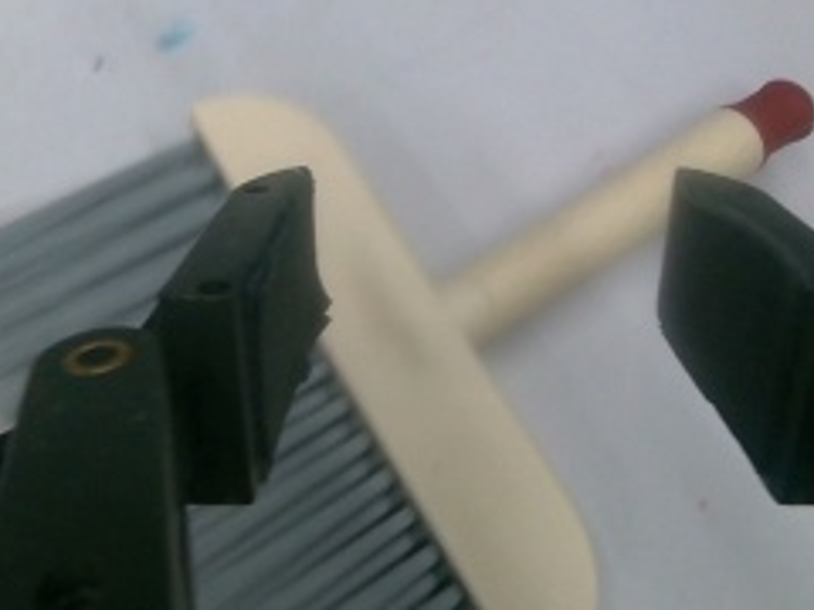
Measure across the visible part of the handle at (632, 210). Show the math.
Real size ≈ 2.1 cm
Opposite edges: (611, 177), (648, 234)
Apparent size = √((648 − 611)² + (234 − 177)²) = 68 px
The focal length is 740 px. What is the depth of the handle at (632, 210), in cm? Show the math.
Distance from the camera = focal length × real size ÷ apparent size = 740 × 2.1 ÷ 68 = 22.9 cm
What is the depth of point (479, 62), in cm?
24.5
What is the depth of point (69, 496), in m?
0.055
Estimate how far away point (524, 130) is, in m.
0.238
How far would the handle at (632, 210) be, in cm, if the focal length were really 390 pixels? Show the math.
Distance from the camera = focal length × real size ÷ apparent size = 390 × 2.1 ÷ 68 = 12.0 cm
